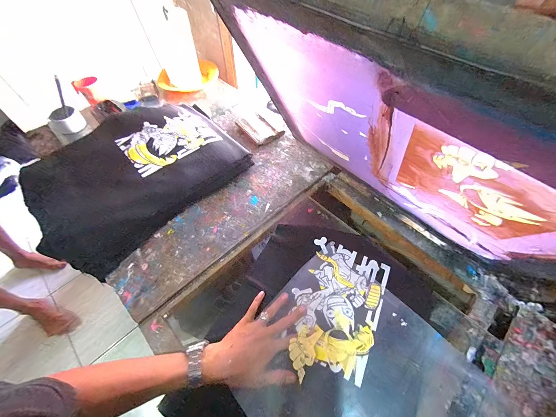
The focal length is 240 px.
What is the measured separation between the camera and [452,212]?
36.4 centimetres

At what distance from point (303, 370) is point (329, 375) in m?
0.047

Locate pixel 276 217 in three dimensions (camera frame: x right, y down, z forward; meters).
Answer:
(-0.004, 0.022, 0.600)

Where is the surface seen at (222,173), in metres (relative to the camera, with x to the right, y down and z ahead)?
(-0.152, -0.096, 0.657)

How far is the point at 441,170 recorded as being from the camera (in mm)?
281

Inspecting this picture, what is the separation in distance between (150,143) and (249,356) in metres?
0.574

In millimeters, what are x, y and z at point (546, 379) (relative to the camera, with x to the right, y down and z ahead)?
(462, 294, 412)

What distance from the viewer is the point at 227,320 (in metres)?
0.468

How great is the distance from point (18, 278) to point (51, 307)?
38.8cm

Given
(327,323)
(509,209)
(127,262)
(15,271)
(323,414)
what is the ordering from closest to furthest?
(509,209)
(323,414)
(327,323)
(127,262)
(15,271)

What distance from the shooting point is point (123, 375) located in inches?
13.40

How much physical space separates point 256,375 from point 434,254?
451 millimetres

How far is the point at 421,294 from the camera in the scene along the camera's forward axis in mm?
511

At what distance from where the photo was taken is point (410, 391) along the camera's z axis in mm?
407

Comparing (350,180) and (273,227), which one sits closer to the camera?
(273,227)

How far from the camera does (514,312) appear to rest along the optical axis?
18.91 inches

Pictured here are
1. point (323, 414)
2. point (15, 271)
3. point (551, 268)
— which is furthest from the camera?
point (15, 271)

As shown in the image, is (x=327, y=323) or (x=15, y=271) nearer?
(x=327, y=323)

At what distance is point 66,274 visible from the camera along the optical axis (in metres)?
1.115

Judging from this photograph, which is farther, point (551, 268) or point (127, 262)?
point (551, 268)

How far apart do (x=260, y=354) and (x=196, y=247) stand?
0.872 ft

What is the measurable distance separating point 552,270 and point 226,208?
81.6 cm

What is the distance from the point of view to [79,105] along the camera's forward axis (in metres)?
0.830
